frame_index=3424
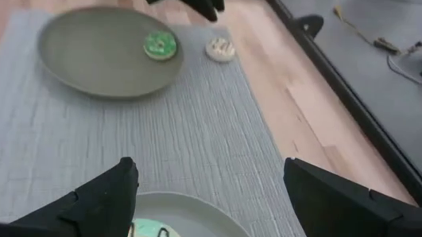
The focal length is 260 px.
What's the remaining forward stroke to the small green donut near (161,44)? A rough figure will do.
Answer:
~31 centimetres
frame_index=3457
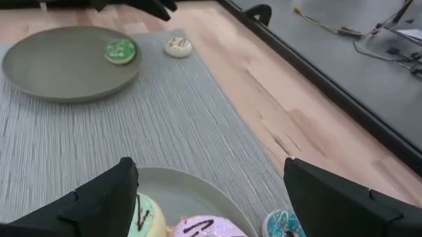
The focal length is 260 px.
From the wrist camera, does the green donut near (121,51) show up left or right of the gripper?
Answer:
left
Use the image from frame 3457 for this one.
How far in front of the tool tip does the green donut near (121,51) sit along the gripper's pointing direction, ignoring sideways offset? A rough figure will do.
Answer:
~33 centimetres
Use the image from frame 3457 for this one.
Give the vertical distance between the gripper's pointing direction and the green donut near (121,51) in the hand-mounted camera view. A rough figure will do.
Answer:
up: 2 centimetres
